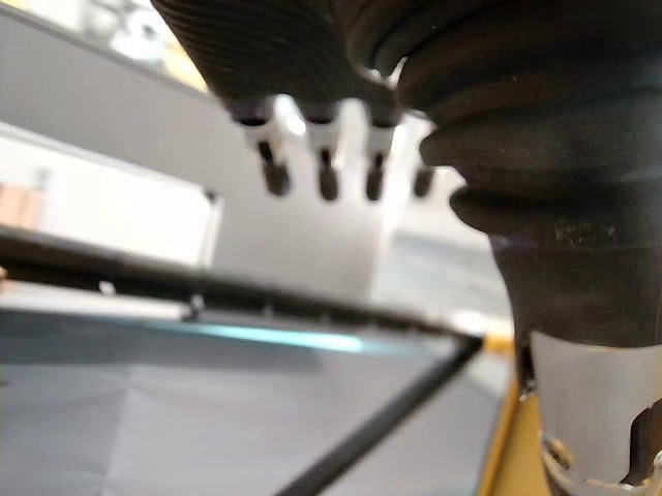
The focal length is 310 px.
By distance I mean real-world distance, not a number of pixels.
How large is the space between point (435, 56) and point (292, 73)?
0.151 ft

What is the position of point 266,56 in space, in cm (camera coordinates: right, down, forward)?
(-1.9, -5.3, 8.2)

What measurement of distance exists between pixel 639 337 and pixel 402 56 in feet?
0.241

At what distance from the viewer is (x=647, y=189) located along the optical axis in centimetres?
5.4

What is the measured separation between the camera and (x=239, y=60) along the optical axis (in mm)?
84

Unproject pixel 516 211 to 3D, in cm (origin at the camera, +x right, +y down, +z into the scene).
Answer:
(3.6, -1.0, 6.4)

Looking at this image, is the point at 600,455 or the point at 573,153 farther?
the point at 600,455

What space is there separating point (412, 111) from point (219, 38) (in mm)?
51

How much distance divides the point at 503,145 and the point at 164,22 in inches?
3.45

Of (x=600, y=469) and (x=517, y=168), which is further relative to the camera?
(x=600, y=469)

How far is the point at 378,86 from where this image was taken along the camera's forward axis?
9.3cm

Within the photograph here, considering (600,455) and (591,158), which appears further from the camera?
(600,455)

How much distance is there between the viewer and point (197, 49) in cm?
8.2

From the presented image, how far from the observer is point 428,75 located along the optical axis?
0.198ft

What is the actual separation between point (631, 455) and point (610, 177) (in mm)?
68

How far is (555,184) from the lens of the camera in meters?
0.057

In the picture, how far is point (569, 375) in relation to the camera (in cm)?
7.5

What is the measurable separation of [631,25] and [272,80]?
0.080 metres

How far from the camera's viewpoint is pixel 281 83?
3.63 inches

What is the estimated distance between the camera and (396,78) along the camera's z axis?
74 millimetres

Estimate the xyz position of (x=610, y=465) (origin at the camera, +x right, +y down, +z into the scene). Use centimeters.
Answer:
(6.7, 5.2, 7.8)
